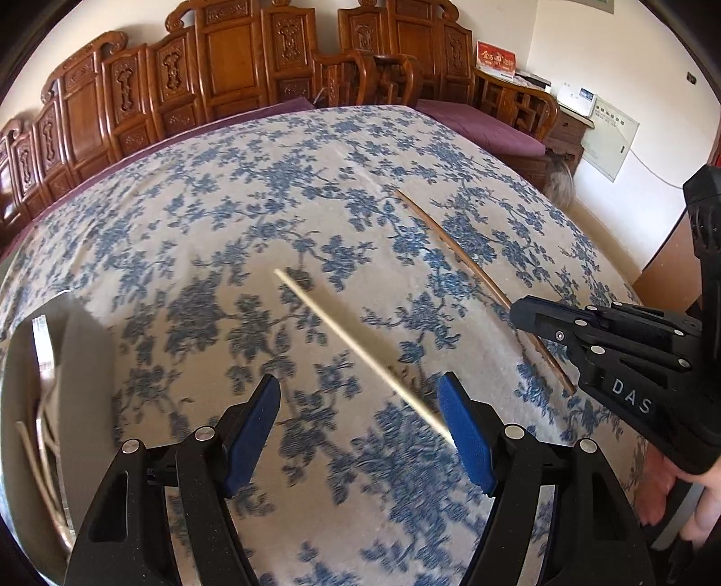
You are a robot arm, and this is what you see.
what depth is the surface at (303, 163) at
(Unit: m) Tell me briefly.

Roughly 0.304 metres.

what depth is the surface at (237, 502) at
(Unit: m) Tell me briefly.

Roughly 0.108 metres.

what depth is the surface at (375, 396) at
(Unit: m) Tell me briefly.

Roughly 0.149 metres.

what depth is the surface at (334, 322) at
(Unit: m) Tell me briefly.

Roughly 0.176 metres.

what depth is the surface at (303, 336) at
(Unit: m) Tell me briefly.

Roughly 0.169 metres.

